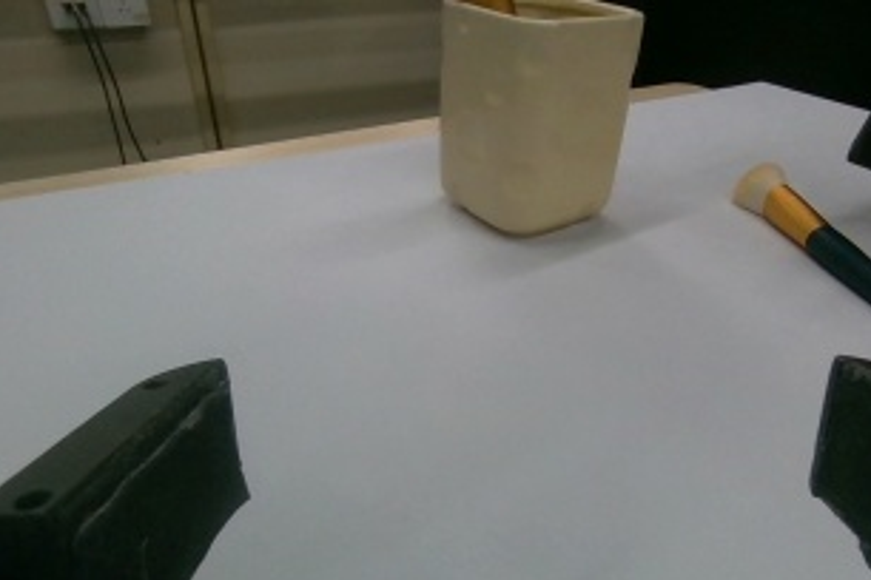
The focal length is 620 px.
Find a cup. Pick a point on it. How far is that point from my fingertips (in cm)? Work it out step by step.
Where the fingertips would meet: at (517, 382), depth: about 11.4 cm
Cup: at (536, 63), depth: about 27.9 cm
Forward = object depth - fingertip depth = 27.9 - 11.4 = 16.5 cm
Right of the fingertips: about 2.3 cm
Down from the fingertips: about -13.4 cm
Straight-line distance = sqrt(forward^2 + right^2 + down^2) = sqrt(16.5^2 + 2.3^2 + (-13.4)^2) = 21.4 cm
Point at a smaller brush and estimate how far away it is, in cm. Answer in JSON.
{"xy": [764, 194], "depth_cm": 36.8}
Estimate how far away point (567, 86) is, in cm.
29.0
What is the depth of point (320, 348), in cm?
25.3
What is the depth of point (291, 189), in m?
0.378
